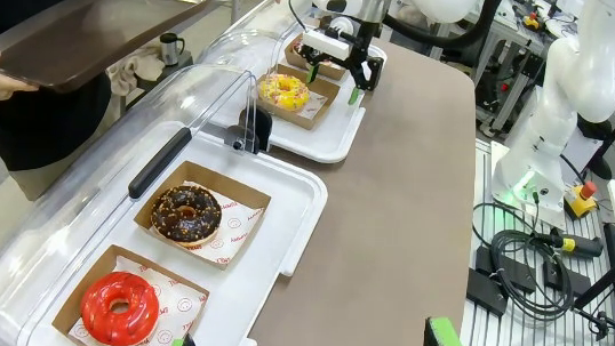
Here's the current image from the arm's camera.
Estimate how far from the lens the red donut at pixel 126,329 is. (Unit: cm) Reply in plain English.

It's roughly 42.1 cm from the lens.

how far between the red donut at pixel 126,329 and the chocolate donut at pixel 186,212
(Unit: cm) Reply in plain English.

Looks like 17.8 cm.

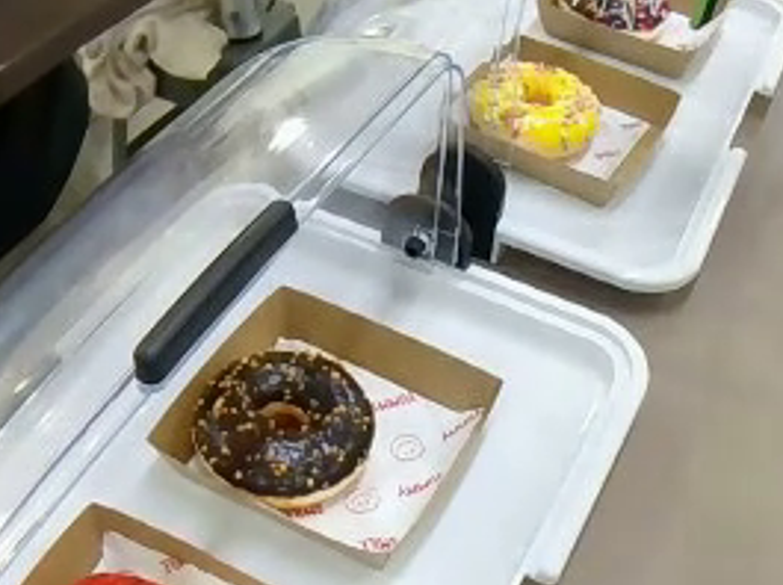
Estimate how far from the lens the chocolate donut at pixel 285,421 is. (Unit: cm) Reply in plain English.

It's roughly 53.6 cm from the lens.

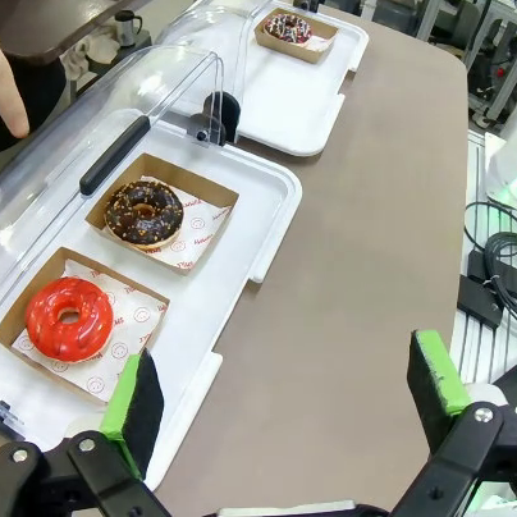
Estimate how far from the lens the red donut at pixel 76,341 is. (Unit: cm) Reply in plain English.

It's roughly 42.0 cm from the lens.

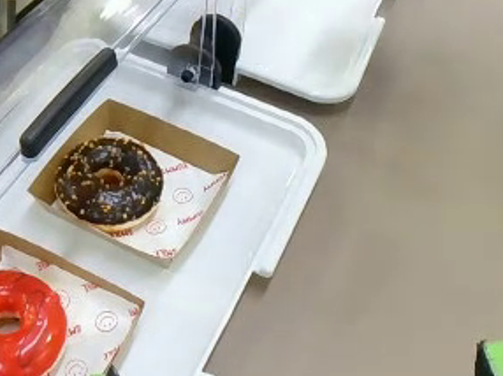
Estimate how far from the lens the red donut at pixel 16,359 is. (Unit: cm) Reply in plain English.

It's roughly 42.1 cm from the lens.

